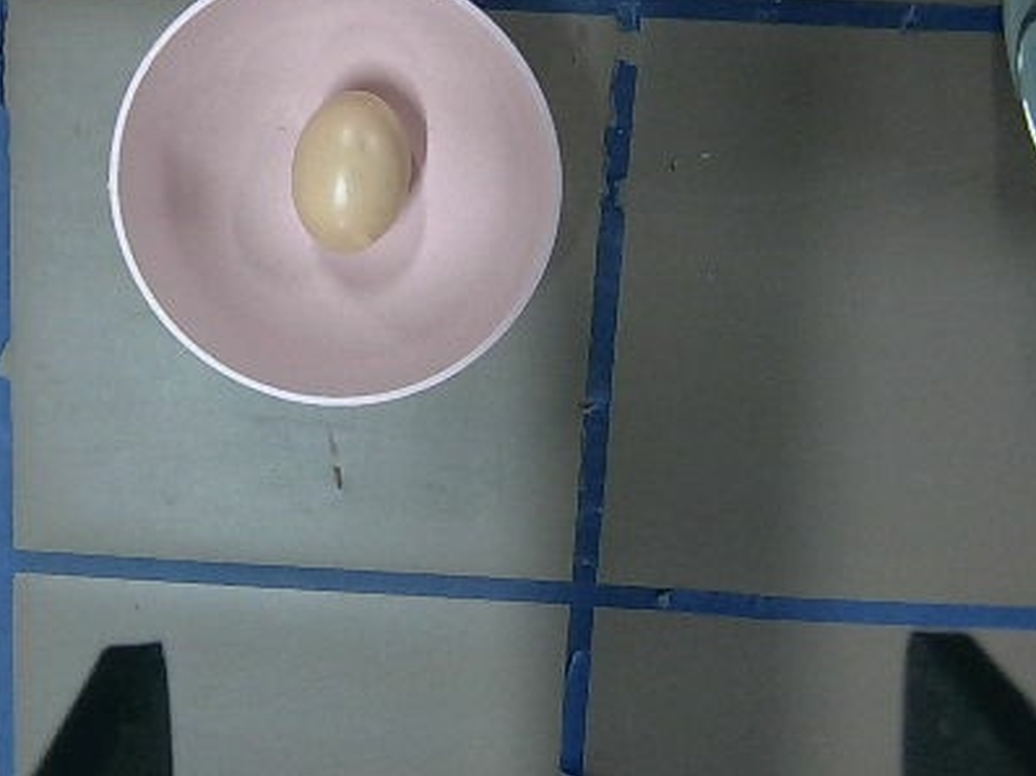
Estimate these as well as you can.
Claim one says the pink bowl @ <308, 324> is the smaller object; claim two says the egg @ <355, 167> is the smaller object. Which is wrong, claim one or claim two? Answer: Claim one
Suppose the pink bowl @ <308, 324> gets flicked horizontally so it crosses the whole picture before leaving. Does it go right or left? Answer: Right
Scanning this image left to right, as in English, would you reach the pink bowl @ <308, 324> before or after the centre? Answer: Before
